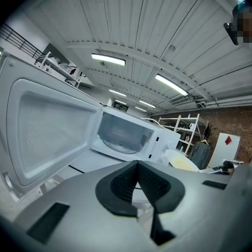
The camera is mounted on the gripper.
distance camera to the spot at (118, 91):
4.19 metres.
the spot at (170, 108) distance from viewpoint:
3.69 metres.
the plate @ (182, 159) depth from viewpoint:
0.21 metres.
